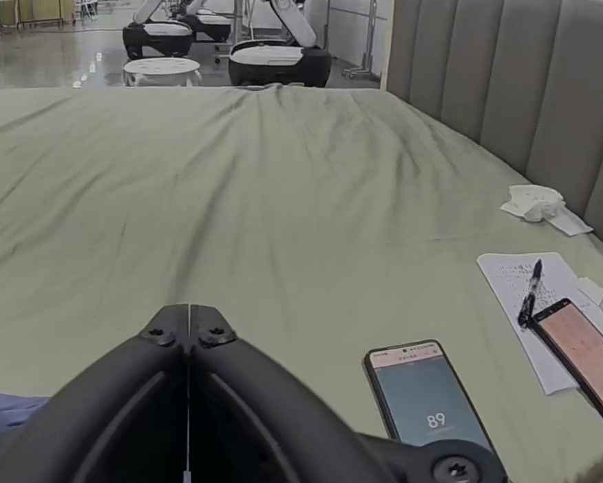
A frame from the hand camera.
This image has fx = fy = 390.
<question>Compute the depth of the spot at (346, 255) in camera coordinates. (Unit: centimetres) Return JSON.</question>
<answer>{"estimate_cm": 47.4}</answer>
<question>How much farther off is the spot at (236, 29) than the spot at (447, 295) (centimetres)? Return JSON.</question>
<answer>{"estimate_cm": 365.3}</answer>
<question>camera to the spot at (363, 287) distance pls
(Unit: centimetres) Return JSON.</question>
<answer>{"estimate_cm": 43.4}</answer>
